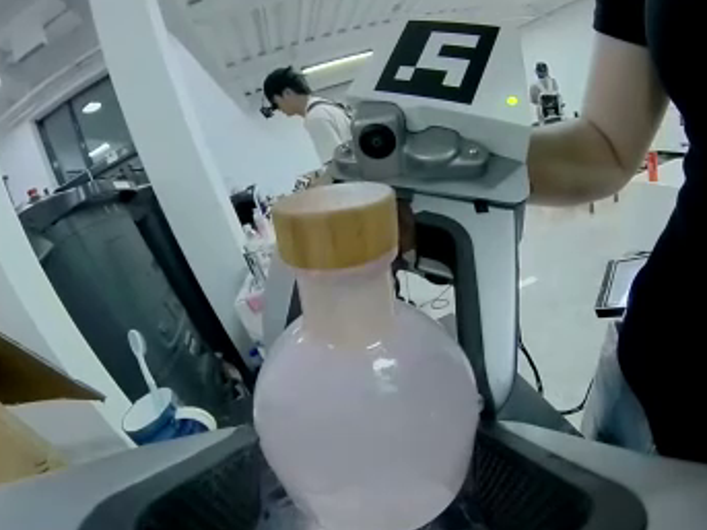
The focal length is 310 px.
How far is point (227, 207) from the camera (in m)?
1.313
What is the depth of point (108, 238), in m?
0.788
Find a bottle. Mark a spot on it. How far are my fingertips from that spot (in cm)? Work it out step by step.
Where the fingertips would meet: at (387, 412), depth ≈ 11.0 cm
Bottle: at (367, 399), depth ≈ 8.4 cm
Ahead = object depth − fingertip depth = 8.4 − 11.0 = -2.6 cm
Right of the fingertips ≈ -0.7 cm
Down from the fingertips ≈ -1.7 cm
Straight-line distance = √(ahead² + right² + down²) = √((-2.6)² + (-0.7)² + (-1.7)²) = 3.2 cm
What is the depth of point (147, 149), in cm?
106.9
